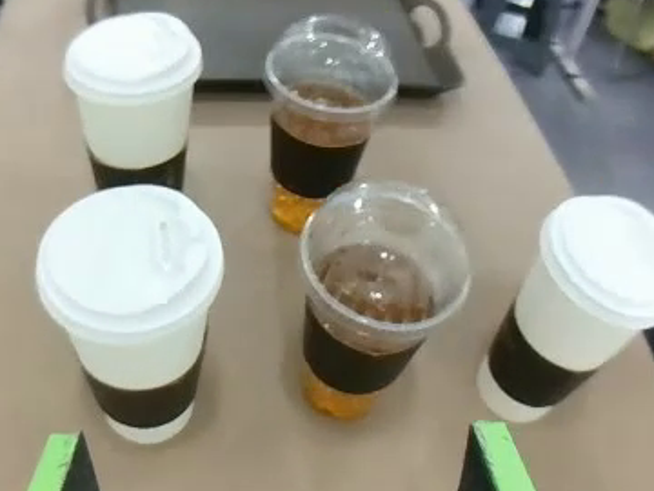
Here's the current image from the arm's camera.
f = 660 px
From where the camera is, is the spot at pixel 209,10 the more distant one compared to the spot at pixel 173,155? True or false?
true
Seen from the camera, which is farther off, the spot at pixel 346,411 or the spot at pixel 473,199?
the spot at pixel 473,199
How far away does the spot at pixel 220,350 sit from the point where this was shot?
45.5 centimetres
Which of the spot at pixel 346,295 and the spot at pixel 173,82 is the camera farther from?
the spot at pixel 173,82
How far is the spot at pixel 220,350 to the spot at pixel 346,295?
16.4 centimetres
